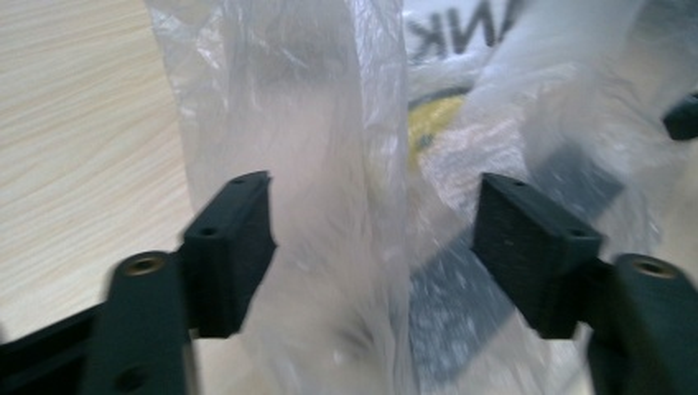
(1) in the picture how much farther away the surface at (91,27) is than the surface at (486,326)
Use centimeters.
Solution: Roughly 10.0 cm
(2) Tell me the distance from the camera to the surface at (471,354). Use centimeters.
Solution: Roughly 21.9 cm
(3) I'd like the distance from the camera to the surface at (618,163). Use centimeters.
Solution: Roughly 32.3 cm
